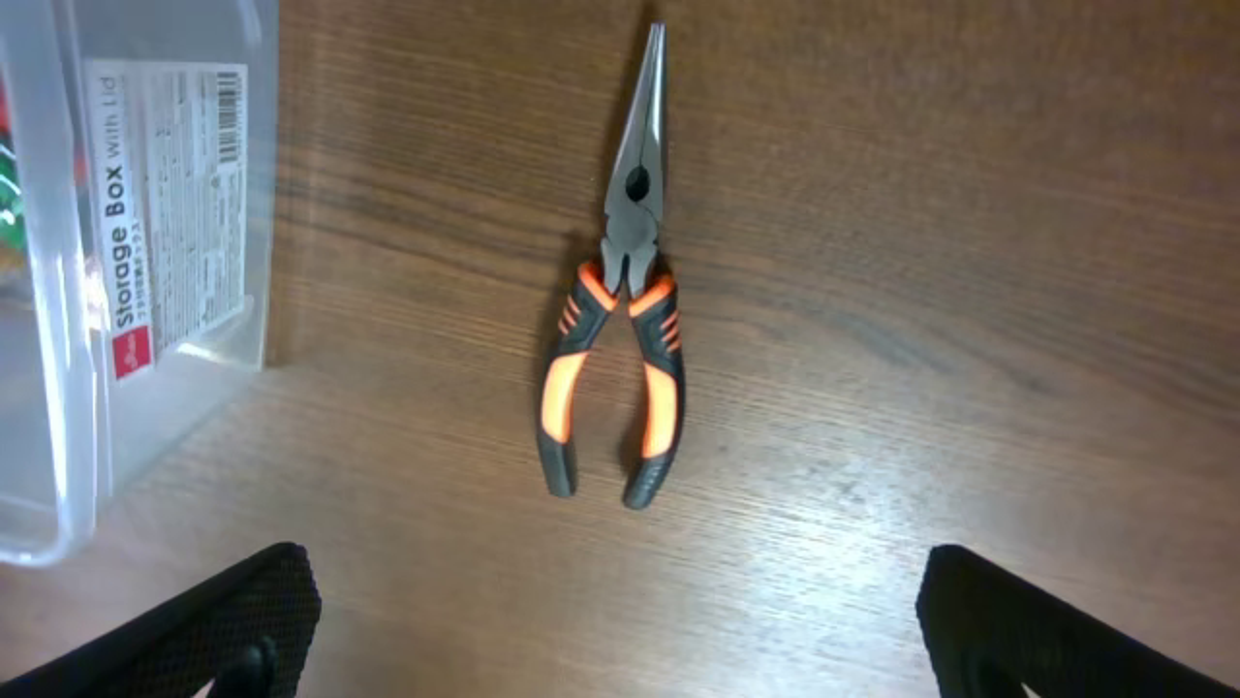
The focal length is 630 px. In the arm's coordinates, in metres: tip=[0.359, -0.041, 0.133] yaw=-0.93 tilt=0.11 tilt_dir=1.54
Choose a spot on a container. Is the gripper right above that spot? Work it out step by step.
Container: pixel (136, 76)
Spot straight below the gripper: (649, 320)
Error right in the picture ≈ -0.122 m
Error up in the picture ≈ 0.074 m
Picture right, in the arm's axes = (cos(yaw), sin(yaw)) = (cos(-0.93), sin(-0.93)) = (0.598, -0.802)
Picture up, in the arm's axes = (-sin(yaw), cos(yaw)) = (0.802, 0.598)
Move = error right × picture right + error up × picture up = -0.122 × (0.598, -0.802) + 0.074 × (0.802, 0.598) = (-0.014, 0.142) m
Target = tip + move = (0.359, -0.041) + (-0.014, 0.142) = (0.345, 0.101) m
Distance to move = √((-0.014)² + 0.142²) = 0.143 m
Lined up (within 0.02 m)? 0.143 ≥ 0.02, so no
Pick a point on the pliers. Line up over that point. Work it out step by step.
Pliers: pixel (630, 264)
Spot straight below the gripper: (649, 320)
Error right in the picture ≈ -0.007 m
Error up in the picture ≈ 0.018 m
Picture right, in the arm's axes = (cos(yaw), sin(yaw)) = (cos(-0.93), sin(-0.93)) = (0.598, -0.802)
Picture up, in the arm's axes = (-sin(yaw), cos(yaw)) = (0.802, 0.598)
Move = error right × picture right + error up × picture up = -0.007 × (0.598, -0.802) + 0.018 × (0.802, 0.598) = (0.010, 0.016) m
Target = tip + move = (0.359, -0.041) + (0.010, 0.016) = (0.369, -0.025) m
Distance to move = √(0.010² + 0.016²) = 0.019 m
Lined up to begin with (within 0.02 m)? 0.019 < 0.02, so yes
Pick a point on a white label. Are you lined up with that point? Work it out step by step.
White label: pixel (165, 105)
Spot straight below the gripper: (649, 320)
Error right in the picture ≈ -0.125 m
Error up in the picture ≈ 0.067 m
Picture right, in the arm's axes = (cos(yaw), sin(yaw)) = (cos(-0.93), sin(-0.93)) = (0.598, -0.802)
Picture up, in the arm's axes = (-sin(yaw), cos(yaw)) = (0.802, 0.598)
Move = error right × picture right + error up × picture up = -0.125 × (0.598, -0.802) + 0.067 × (0.802, 0.598) = (-0.021, 0.140) m
Target = tip + move = (0.359, -0.041) + (-0.021, 0.140) = (0.338, 0.099) m
Distance to move = √((-0.021)² + 0.140²) = 0.142 m
Lined up (within 0.02 m)? 0.142 ≥ 0.02, so no
